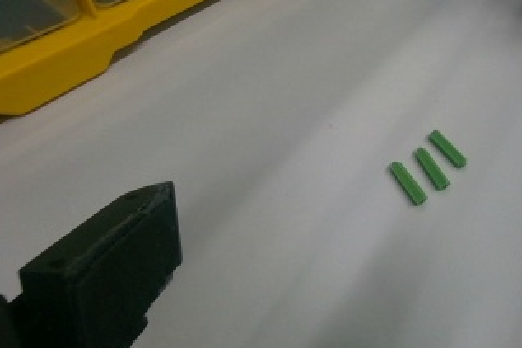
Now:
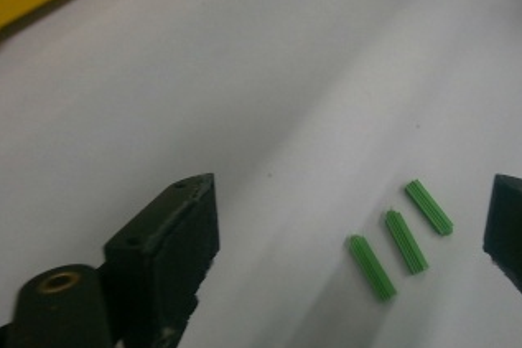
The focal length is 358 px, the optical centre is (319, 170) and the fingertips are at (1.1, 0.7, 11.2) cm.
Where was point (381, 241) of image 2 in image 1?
[413, 167]
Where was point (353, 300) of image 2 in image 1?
[391, 207]
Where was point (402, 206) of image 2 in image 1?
[428, 147]
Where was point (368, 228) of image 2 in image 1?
[403, 158]
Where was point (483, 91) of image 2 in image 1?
[487, 79]
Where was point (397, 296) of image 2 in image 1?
[428, 202]
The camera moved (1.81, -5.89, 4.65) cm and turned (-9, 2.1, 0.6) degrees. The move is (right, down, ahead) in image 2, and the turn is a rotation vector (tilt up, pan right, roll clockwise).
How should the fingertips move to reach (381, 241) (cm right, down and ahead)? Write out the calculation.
Same point in image 1: (413, 167)
Lens distortion: small
Corrected for the turn = (413, 167) rotated by (9, -2.1, -0.6) degrees = (400, 110)
Disparity in y = 110 - 241 = -131 px
Pixels from centre = 110 - 170 = -60 px
Depth = (focal length * move down - pixels from centre * move ahead) / disparity = (358 * (-5.89) - (-60) * 4.65) / (-131) = (-2108.62 - (-279)) / (-131) = -1829.62 / (-131) = 14.0 cm
Right of the camera = (x - centre x) * depth / focal length = (381 - 319) * 14.0 / 358 = 2.4 cm
Down from the camera = (y - centre y) * depth / focal length = (241 - 170) * 14.0 / 358 = 2.8 cm
From the fingertips = (right, down, depth) - fingertips = (2.4, 2.8, 14.0) - (1.1, 0.7, 11.2) = (1.3, 2.1, 2.8) cm
Between the fingers? no
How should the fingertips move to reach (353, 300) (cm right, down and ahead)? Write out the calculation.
Same point in image 1: (391, 207)
Lens distortion: small
Corrected for the turn = (391, 207) rotated by (9, -2.1, -0.6) degrees = (377, 150)
Disparity in y = 150 - 300 = -150 px
Pixels from centre = 150 - 170 = -20 px
Depth = (focal length * move down - pixels from centre * move ahead) / disparity = (358 * (-5.89) - (-20) * 4.65) / (-150) = (-2108.62 - (-93)) / (-150) = -2015.62 / (-150) = 13.4 cm
Right of the camera = (x - centre x) * depth / focal length = (353 - 319) * 13.4 / 358 = 1.3 cm
Down from the camera = (y - centre y) * depth / focal length = (300 - 170) * 13.4 / 358 = 4.9 cm
From the fingertips = (right, down, depth) - fingertips = (1.3, 4.9, 13.4) - (1.1, 0.7, 11.2) = (0.2, 4.2, 2.2) cm
Between the fingers? no
